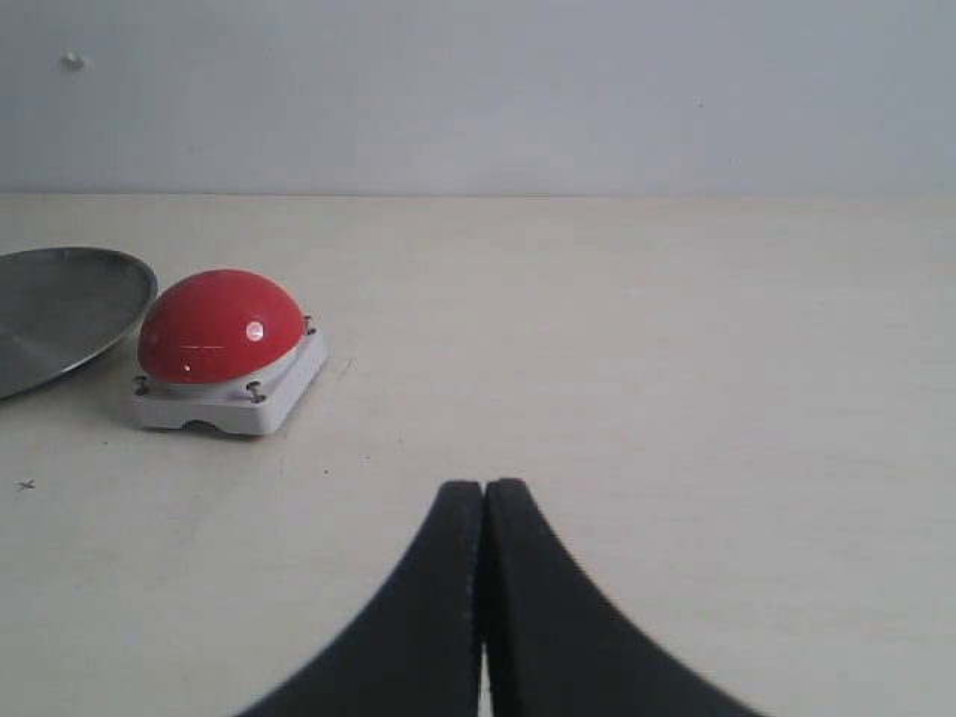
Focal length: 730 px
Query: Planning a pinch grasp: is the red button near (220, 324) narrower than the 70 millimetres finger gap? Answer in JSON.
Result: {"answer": false}
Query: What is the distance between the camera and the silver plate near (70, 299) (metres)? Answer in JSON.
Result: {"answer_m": 0.549}
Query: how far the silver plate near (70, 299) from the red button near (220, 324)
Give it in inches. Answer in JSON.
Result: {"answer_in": 8.8}
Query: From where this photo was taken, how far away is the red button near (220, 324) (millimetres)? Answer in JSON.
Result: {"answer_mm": 398}
